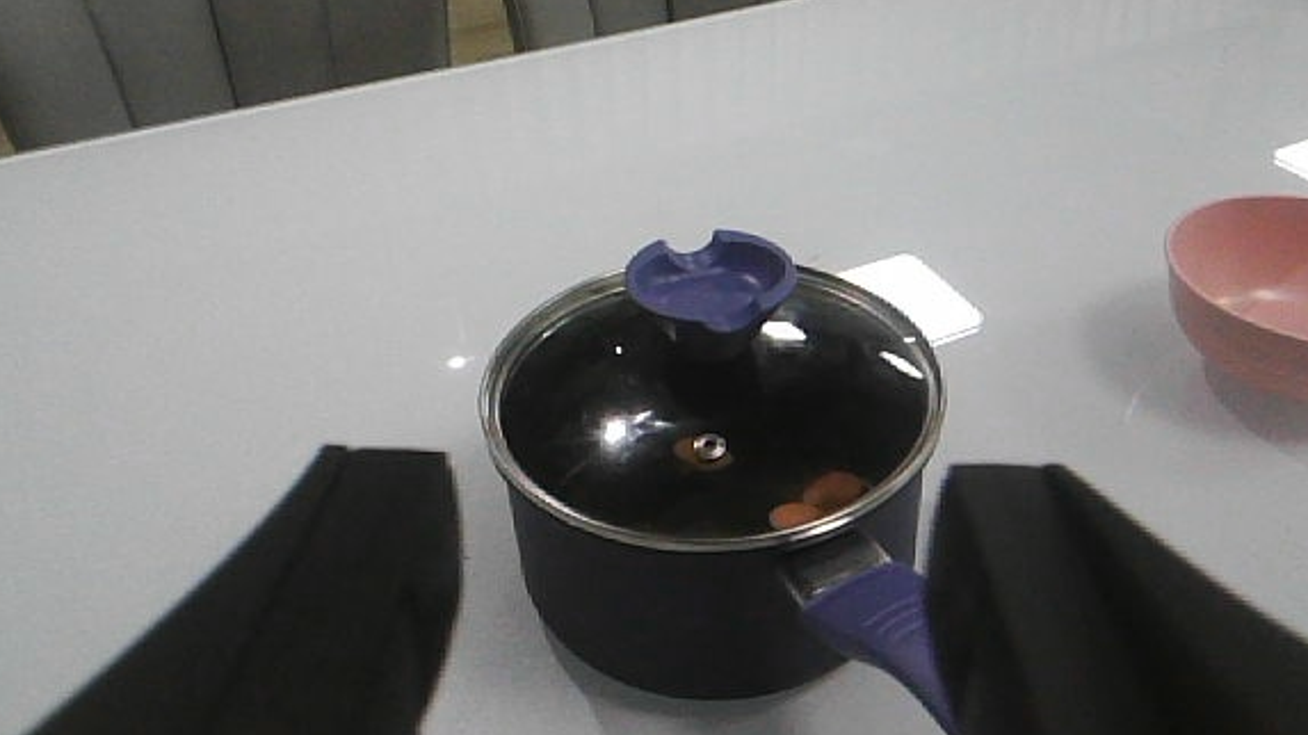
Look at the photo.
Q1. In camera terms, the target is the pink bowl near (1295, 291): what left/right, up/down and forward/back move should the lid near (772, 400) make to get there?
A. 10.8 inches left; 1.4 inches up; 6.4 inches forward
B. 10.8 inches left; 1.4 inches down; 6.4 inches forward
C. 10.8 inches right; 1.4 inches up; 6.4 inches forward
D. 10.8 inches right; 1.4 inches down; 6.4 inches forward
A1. C.

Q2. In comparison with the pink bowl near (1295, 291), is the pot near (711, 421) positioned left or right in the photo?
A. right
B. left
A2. B.

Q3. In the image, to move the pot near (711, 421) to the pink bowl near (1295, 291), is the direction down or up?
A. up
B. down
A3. A.

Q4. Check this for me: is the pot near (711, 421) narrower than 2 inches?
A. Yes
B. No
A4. B.

